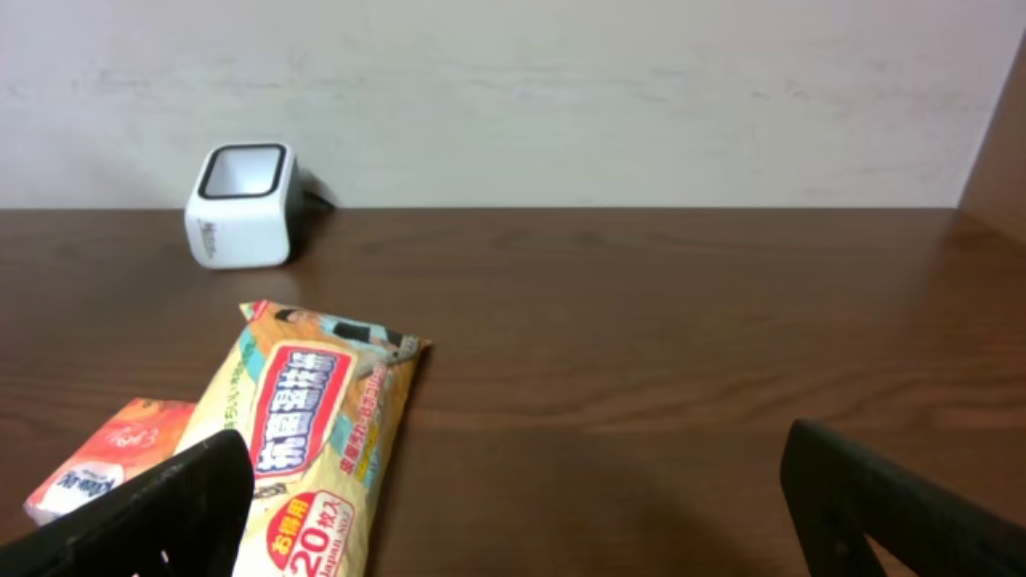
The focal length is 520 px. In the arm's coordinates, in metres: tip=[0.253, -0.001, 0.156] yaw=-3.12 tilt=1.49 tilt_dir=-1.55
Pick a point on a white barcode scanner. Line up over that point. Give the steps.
White barcode scanner: at (244, 207)
Going straight down, the gripper lands: below the picture
Error right in the picture: about -0.236 m
Error up in the picture: about 0.369 m
Picture right, in the arm's axes = (cos(yaw), sin(yaw)) = (cos(-3.12), sin(-3.12)) = (-1.000, -0.022)
Picture up, in the arm's axes = (-sin(yaw), cos(yaw)) = (0.022, -1.000)
Move = error right * picture right + error up * picture up = -0.236 * (-1.000, -0.022) + 0.369 * (0.022, -1.000) = (0.244, -0.364) m
New position = tip + move = (0.253, -0.001) + (0.244, -0.364) = (0.497, -0.365) m
Length of the move = sqrt(0.244^2 + (-0.364)^2) = 0.438 m
Lined up to begin with (within 0.02 m)? 0.438 >= 0.02, so no
